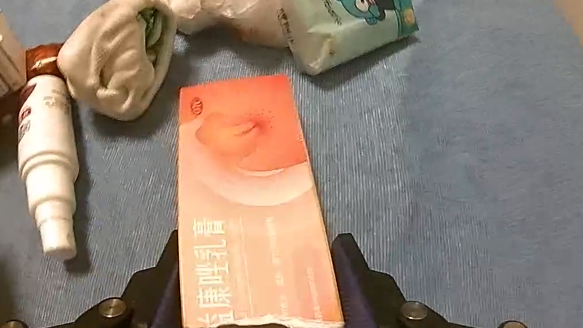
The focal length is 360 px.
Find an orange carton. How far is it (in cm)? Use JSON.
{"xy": [249, 189], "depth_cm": 11.7}
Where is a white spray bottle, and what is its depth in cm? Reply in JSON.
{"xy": [50, 148], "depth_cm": 13.2}
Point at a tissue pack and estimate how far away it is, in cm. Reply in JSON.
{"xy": [348, 9], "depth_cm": 15.7}
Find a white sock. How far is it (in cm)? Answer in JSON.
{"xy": [122, 55], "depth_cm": 14.3}
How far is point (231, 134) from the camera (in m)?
0.130
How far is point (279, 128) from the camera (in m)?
0.132
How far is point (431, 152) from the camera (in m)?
0.143
